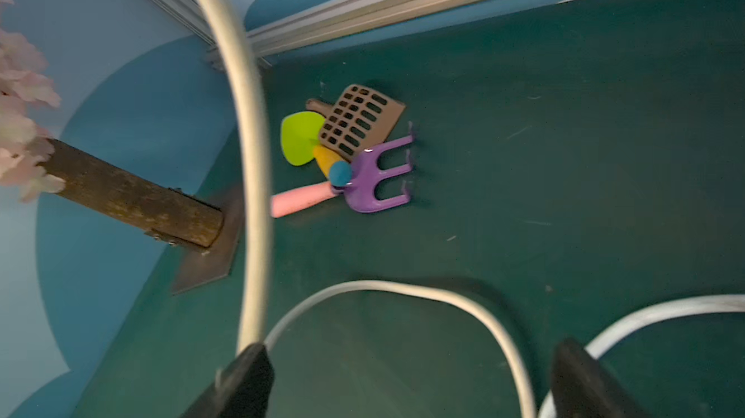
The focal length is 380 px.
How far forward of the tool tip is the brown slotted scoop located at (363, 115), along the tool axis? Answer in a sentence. The remaining forward travel before the fingers are even with the brown slotted scoop located at (363, 115) is 0.344 m.
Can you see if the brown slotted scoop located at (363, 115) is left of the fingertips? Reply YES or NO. YES
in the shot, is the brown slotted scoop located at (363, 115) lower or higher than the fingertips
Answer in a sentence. In the shot, the brown slotted scoop located at (363, 115) appears higher than the fingertips.
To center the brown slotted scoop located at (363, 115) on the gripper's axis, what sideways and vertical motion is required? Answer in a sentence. The sideways and vertical offset from the gripper's axis to the brown slotted scoop located at (363, 115) is 0.050 m to the left and 0.066 m down.
